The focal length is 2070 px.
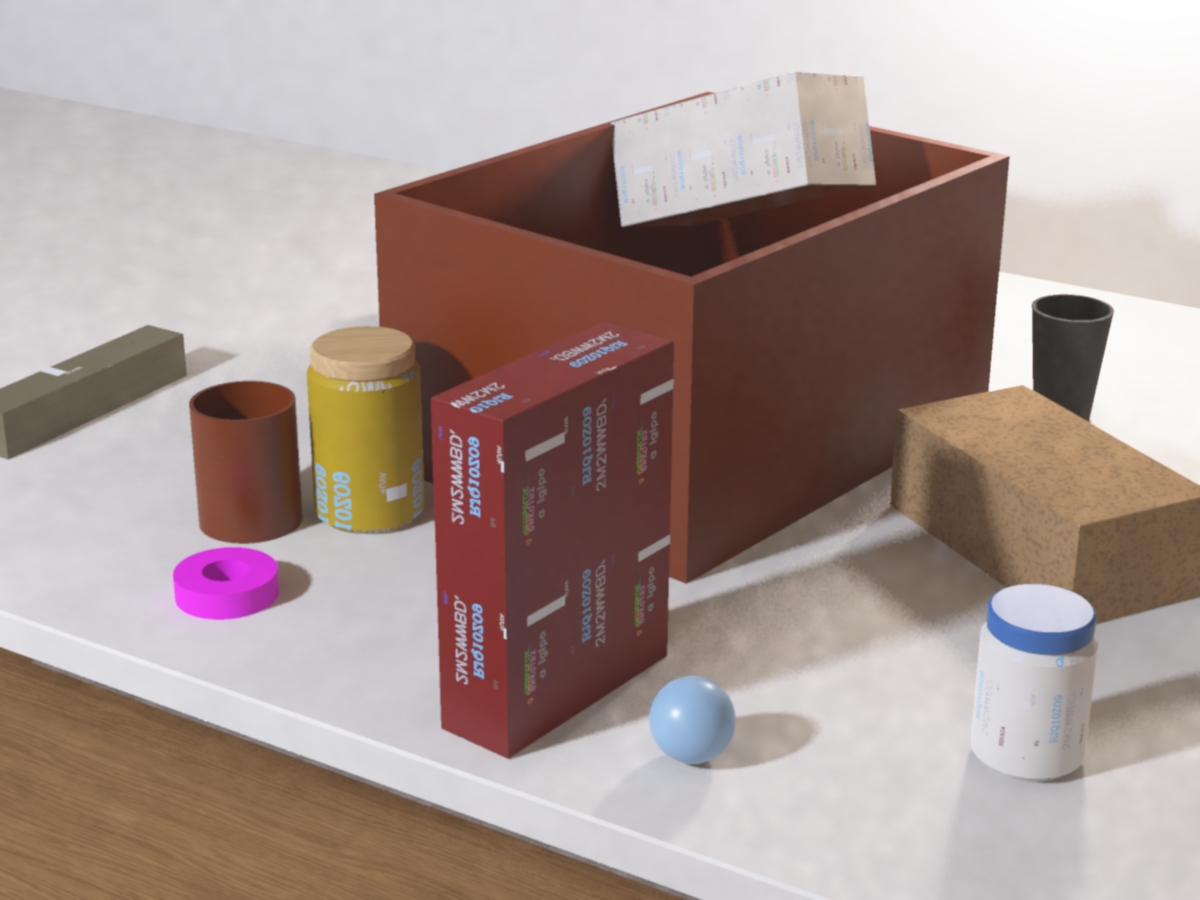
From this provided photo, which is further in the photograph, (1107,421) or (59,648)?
(1107,421)

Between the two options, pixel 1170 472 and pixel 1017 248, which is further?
pixel 1017 248

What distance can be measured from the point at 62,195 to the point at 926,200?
1.092 m

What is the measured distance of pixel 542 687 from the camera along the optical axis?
1239 mm

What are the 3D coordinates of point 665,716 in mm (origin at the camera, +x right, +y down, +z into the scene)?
(38, 155, 1205)

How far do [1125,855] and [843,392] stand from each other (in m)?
0.479

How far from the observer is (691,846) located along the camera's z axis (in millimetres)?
1152

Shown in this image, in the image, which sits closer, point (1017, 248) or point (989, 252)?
point (989, 252)

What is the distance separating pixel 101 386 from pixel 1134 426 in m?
0.844

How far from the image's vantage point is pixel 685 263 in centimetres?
182.7

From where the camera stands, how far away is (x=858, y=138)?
5.253 ft

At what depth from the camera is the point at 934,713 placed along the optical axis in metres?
1.282

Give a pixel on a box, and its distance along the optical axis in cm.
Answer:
[552, 533], 120.6 cm

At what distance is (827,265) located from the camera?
146.3cm

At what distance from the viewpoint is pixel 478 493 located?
117.2 centimetres

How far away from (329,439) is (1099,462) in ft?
1.774

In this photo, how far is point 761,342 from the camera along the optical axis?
56.11 inches

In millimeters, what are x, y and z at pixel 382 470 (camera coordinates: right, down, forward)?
(-156, 15, 1479)
